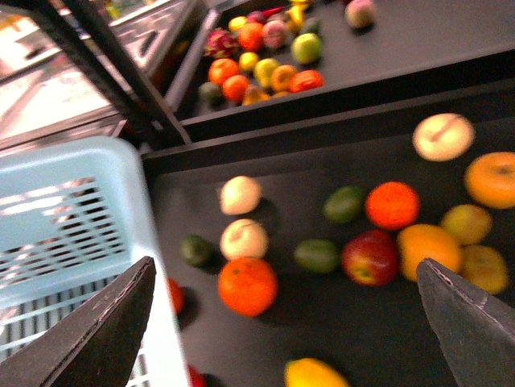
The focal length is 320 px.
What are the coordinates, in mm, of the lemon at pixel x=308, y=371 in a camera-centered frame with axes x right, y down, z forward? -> (67, 228, 418)
